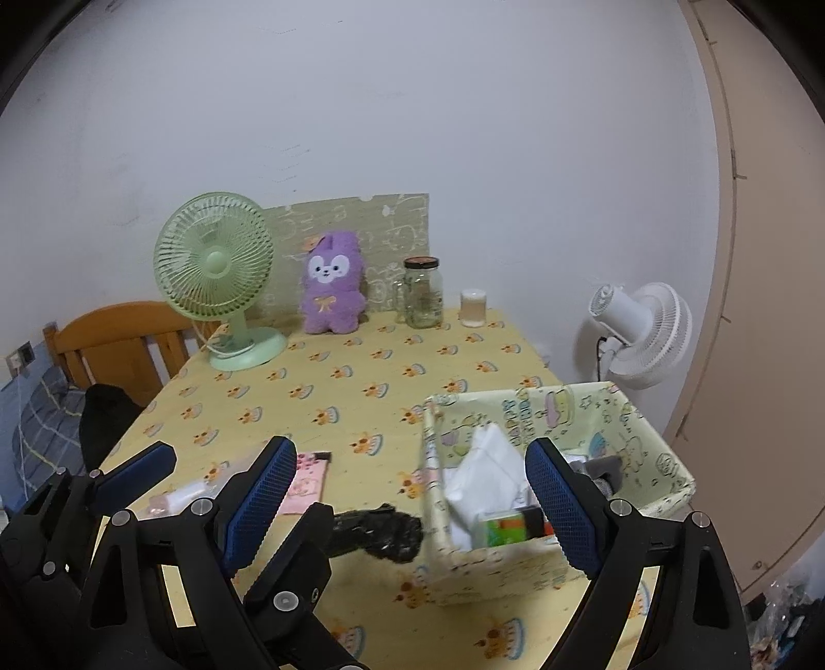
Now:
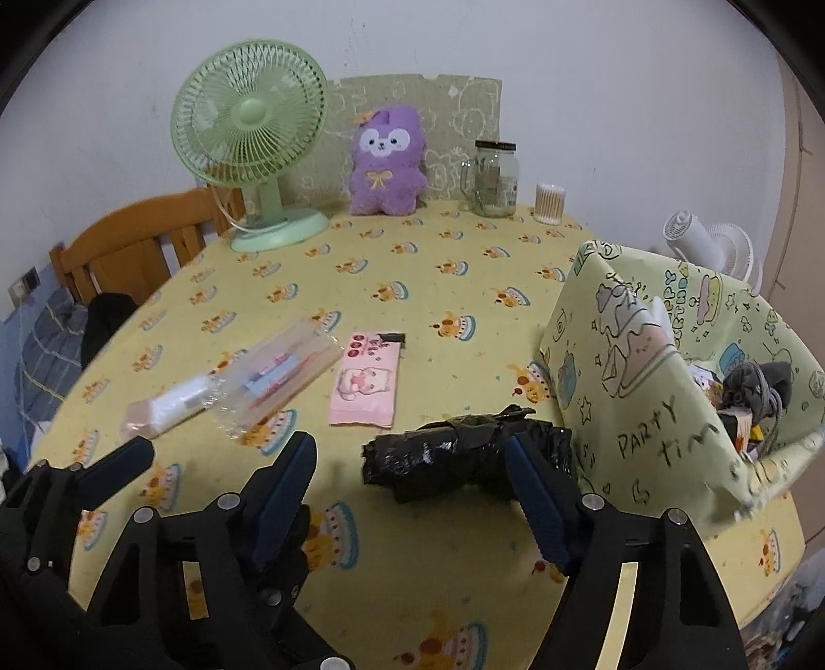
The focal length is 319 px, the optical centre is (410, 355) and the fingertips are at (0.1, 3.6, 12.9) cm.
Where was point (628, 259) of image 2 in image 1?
[463, 402]
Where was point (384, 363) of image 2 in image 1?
[315, 475]
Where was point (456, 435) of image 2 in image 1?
[341, 522]
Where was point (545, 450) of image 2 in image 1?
[397, 532]
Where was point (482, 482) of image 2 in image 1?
[365, 548]
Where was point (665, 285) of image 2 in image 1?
[504, 411]
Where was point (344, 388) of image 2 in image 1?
[289, 492]
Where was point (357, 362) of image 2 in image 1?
[298, 474]
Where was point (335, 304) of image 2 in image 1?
[287, 427]
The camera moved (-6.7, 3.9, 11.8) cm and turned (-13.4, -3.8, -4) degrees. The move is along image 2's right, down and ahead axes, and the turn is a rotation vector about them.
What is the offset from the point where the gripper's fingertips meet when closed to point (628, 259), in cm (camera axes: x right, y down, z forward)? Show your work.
In image 1: (463, 402)
Lens distortion: too large to triangulate
Depth by eye ≈ 15.3 cm
Right of the camera ≈ 13.2 cm
Down from the camera ≈ -5.8 cm
Offset = (right, down, depth) − fingertips = (13.2, -5.8, 15.3) − (0.1, 3.6, 12.9) = (13.1, -9.4, 2.4) cm
If I closed now, would that point be between the fingertips? no
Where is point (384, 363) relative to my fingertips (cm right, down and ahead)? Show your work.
In image 1: (315, 475)
Lens distortion: too large to triangulate
Depth by eye ≈ 21.5 cm
Right of the camera = (x − centre x) × depth ÷ focal length = (384 − 410) × 21.5 ÷ 319 = -1.8 cm
Down from the camera = (y − centre y) × depth ÷ focal length = (363 − 355) × 21.5 ÷ 319 = 0.5 cm
Offset = (right, down, depth) − fingertips = (-1.8, 0.5, 21.5) − (0.1, 3.6, 12.9) = (-1.9, -3.1, 8.6) cm
If I closed now, would that point be between the fingertips? no
